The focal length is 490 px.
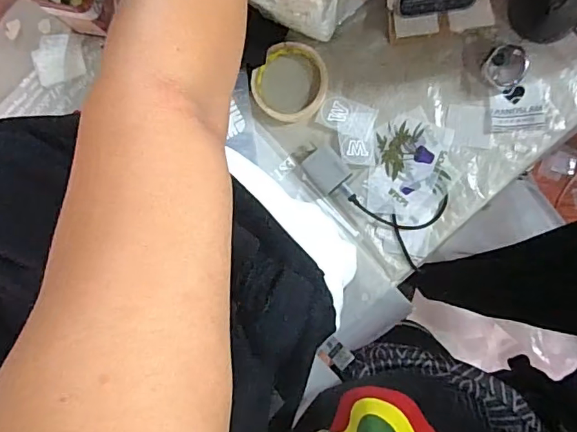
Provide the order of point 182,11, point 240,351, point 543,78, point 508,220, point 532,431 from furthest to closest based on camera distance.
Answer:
point 508,220, point 543,78, point 532,431, point 240,351, point 182,11

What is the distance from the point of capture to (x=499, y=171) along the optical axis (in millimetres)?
575

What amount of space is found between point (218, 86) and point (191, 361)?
172mm

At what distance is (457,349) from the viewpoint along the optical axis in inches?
51.85

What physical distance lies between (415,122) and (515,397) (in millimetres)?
320

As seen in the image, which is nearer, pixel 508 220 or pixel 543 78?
pixel 543 78

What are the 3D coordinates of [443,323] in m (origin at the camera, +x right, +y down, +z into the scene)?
(0.424, 0.294, 1.343)

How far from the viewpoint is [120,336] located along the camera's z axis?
0.181 metres

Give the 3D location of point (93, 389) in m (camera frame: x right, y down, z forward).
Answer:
(-0.065, 0.058, 0.164)

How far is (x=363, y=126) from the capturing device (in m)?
0.599

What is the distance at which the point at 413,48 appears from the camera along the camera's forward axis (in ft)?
1.957

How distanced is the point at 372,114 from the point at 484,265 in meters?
0.363

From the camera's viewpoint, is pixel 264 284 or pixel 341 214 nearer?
pixel 264 284

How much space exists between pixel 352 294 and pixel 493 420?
0.208 metres

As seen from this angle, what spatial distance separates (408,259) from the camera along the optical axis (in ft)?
1.916

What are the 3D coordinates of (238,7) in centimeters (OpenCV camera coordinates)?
(-3.4, -14.3, 33.7)

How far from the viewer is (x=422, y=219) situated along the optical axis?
1.916 feet

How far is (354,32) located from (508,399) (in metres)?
0.446

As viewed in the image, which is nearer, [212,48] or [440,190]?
[212,48]

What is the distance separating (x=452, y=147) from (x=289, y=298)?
1.045 ft

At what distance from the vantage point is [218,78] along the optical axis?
0.975 ft

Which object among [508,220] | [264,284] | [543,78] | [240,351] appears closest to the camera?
[240,351]

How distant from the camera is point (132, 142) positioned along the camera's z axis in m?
0.235
